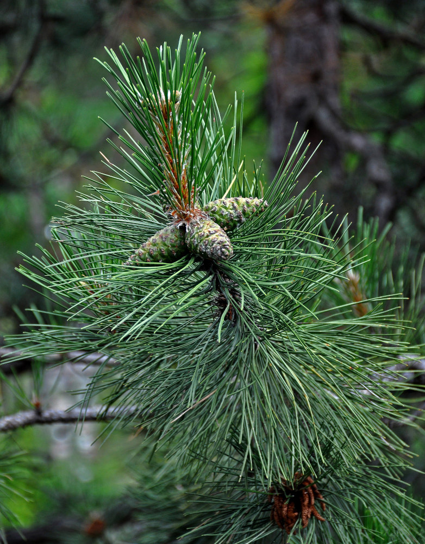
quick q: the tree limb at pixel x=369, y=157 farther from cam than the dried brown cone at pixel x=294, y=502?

yes

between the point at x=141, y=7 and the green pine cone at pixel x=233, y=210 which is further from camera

point at x=141, y=7

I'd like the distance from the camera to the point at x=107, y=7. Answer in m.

1.905

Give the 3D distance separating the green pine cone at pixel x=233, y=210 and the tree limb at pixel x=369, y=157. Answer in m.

1.193

